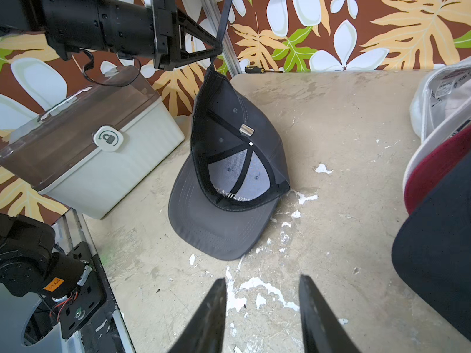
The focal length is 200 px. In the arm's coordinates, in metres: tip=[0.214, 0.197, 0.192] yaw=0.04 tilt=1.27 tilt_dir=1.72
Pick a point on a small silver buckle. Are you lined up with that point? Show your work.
Small silver buckle: at (247, 130)
Going straight down, the gripper lands at: (317, 346)
Error right in the picture ≈ -0.050 m
Error up in the picture ≈ 0.255 m
Picture right, in the arm's axes = (cos(yaw), sin(yaw)) = (cos(0.04), sin(0.04)) = (0.999, 0.040)
Picture up, in the arm's axes = (-sin(yaw), cos(yaw)) = (-0.040, 0.999)
Move = error right · picture right + error up · picture up = -0.050 · (0.999, 0.040) + 0.255 · (-0.040, 0.999) = (-0.060, 0.253) m
Goal = tip + move = (0.214, 0.197) + (-0.060, 0.253) = (0.154, 0.450) m
Distance to move = √((-0.060)² + 0.253²) = 0.260 m
Lined up (within 0.02 m)? 0.260 ≥ 0.02, so no
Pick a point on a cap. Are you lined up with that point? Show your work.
Cap: at (231, 184)
Going straight down, the gripper lands at: (317, 346)
Error right in the picture ≈ -0.106 m
Error up in the picture ≈ 0.216 m
Picture right, in the arm's axes = (cos(yaw), sin(yaw)) = (cos(0.04), sin(0.04)) = (0.999, 0.040)
Picture up, in the arm's axes = (-sin(yaw), cos(yaw)) = (-0.040, 0.999)
Move = error right · picture right + error up · picture up = -0.106 · (0.999, 0.040) + 0.216 · (-0.040, 0.999) = (-0.115, 0.212) m
Goal = tip + move = (0.214, 0.197) + (-0.115, 0.212) = (0.099, 0.409) m
Distance to move = √((-0.115)² + 0.212²) = 0.241 m
Lined up (within 0.02 m)? 0.241 ≥ 0.02, so no
